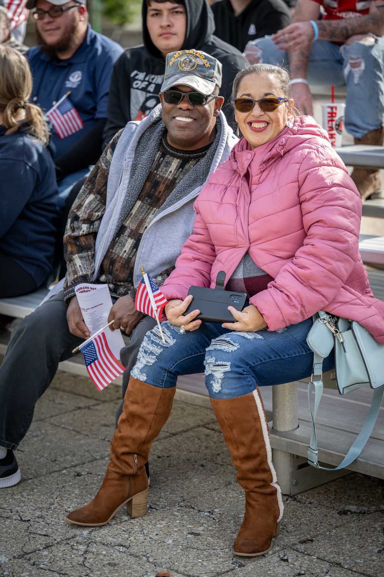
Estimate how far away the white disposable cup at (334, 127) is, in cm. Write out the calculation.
Edges: (336, 102), (332, 145)
True span ≈ 23.7 cm
Span in pixels = √((336 − 332)² + (145 − 102)²) = 43 px
Focal length ≈ 680 px
Depth = focal length × true span / span in pixels = 680 × 23.7 / 43 = 374.8 cm
